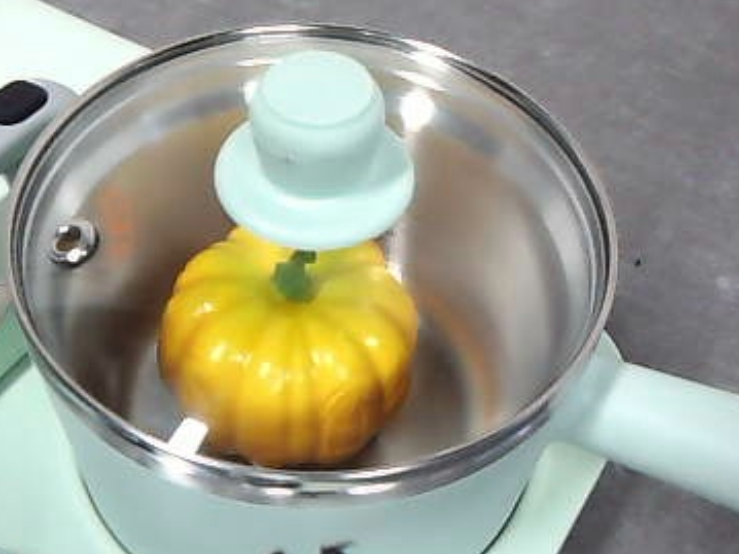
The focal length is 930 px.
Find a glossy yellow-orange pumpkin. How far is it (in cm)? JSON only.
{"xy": [283, 347], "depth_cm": 26.8}
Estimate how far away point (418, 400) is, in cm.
28.7
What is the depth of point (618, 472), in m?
0.365
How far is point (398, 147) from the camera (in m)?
0.224
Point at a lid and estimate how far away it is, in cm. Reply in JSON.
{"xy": [206, 237], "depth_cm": 30.3}
